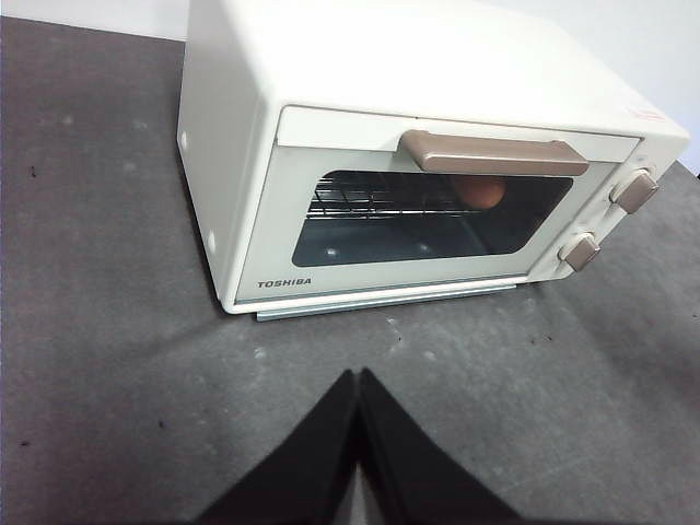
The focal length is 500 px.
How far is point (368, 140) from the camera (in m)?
0.278
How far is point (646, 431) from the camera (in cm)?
45.1
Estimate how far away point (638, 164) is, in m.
0.405
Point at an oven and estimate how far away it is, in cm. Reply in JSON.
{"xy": [428, 164], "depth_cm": 27.5}
